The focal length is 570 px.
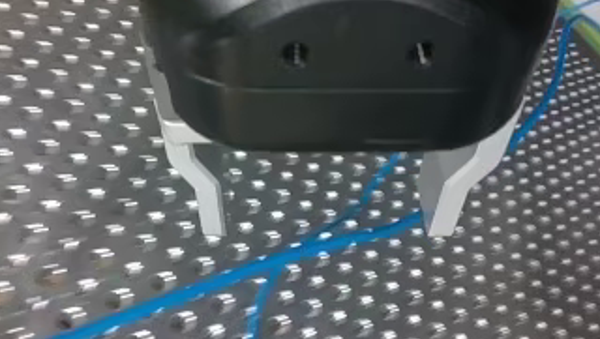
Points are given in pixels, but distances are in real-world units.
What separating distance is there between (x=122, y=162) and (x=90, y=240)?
0.046 m

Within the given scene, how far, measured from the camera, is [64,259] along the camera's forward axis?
230 mm

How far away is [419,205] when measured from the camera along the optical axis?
1.131 feet

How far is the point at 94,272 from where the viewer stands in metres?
0.232

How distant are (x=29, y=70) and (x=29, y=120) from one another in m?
0.032

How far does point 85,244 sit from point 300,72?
0.187 meters

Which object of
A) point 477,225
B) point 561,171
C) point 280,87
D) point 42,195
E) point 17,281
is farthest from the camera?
point 561,171

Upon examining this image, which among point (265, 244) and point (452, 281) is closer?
point (265, 244)

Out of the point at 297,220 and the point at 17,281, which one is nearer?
the point at 17,281

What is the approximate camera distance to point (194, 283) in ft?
0.816

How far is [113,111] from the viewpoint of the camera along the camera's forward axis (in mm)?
285

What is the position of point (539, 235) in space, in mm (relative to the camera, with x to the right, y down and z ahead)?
(157, 43, 379)

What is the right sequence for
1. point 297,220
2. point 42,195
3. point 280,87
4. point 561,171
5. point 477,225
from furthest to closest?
point 561,171 > point 477,225 > point 297,220 > point 42,195 > point 280,87

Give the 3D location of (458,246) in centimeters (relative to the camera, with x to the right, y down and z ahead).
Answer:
(9.4, 4.6, 34.0)

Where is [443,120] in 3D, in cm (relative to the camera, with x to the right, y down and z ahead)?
(2.2, -0.7, 8.9)

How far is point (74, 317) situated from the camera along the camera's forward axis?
21.8 cm

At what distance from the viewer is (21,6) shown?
0.982 feet

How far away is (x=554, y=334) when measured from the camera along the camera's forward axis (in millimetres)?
337

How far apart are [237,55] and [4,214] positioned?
19.1cm

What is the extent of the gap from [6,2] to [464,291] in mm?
288

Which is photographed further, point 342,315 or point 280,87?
point 342,315

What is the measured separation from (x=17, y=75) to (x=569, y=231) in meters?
0.354

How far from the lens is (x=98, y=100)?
0.935 feet
